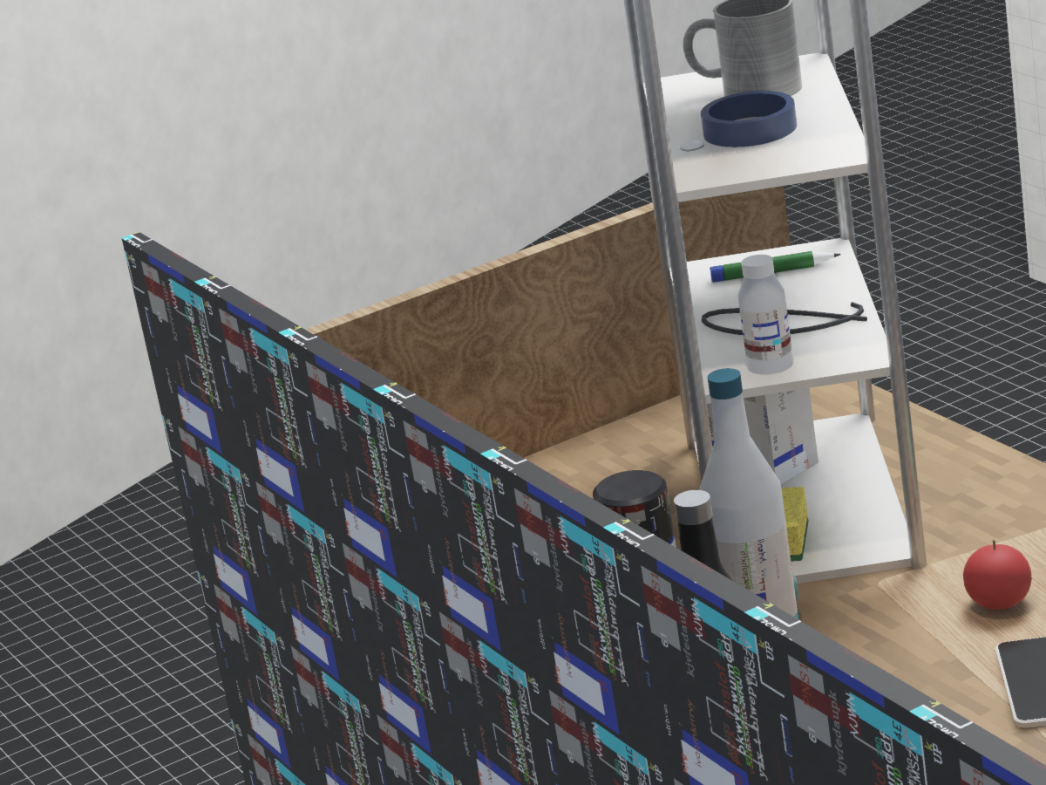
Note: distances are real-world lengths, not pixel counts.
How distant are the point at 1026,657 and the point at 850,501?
37.8 centimetres

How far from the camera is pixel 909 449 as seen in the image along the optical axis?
8.965 ft

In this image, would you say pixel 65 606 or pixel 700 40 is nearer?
pixel 65 606

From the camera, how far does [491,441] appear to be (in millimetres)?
2274

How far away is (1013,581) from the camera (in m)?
2.656

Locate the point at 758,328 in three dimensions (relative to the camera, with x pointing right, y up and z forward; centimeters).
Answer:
(22.6, 6.1, 271.2)

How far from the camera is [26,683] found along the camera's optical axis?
4.438m

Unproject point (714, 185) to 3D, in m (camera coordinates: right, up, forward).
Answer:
(0.178, 0.192, 2.629)

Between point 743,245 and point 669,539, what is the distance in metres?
0.537

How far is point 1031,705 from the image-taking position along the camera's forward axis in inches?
98.85

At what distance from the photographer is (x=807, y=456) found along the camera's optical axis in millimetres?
2996

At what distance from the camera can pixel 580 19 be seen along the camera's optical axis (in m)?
5.861

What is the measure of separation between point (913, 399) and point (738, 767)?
2895 mm

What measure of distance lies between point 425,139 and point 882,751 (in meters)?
3.778

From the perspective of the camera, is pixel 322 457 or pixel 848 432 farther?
pixel 848 432

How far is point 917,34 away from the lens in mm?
6696
